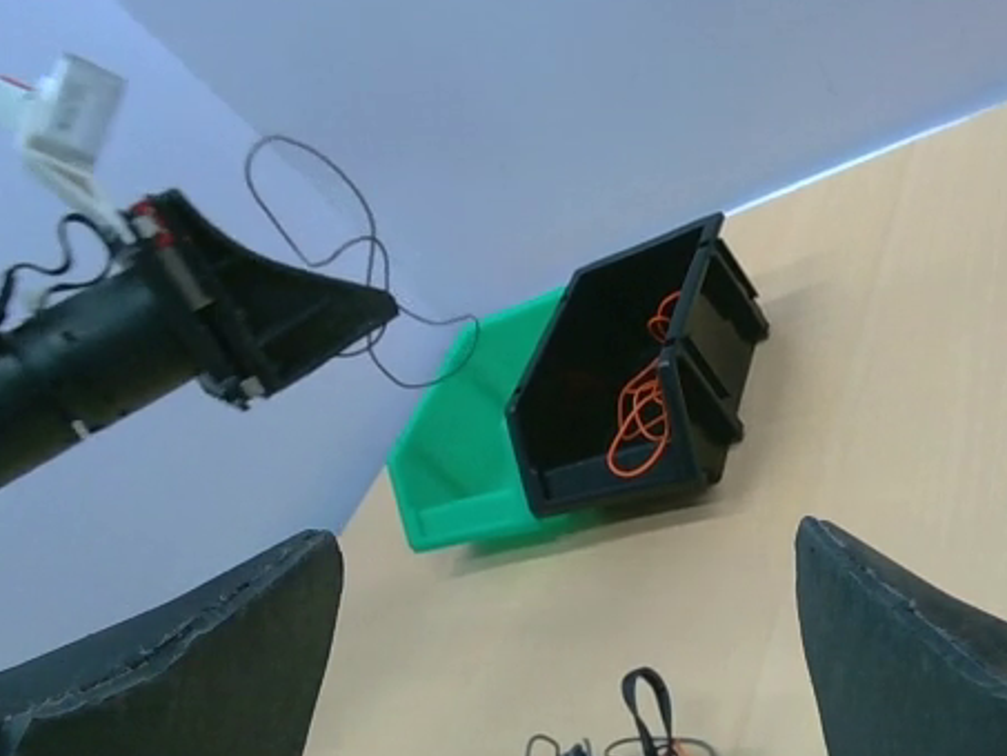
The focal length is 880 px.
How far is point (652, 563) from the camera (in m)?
0.478
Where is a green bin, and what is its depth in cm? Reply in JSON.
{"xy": [454, 474], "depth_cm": 62.7}
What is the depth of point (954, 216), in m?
0.514
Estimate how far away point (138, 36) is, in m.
0.794
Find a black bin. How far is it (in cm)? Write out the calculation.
Location: (603, 339)
Edges: (509, 423), (769, 330)
Size in pixels = √((769 − 509)² + (423 − 330)²) = 276 px
True size ≈ 17.4 cm
Depth = focal length × true size / size in pixels = 880 × 17.4 / 276 = 55.5 cm
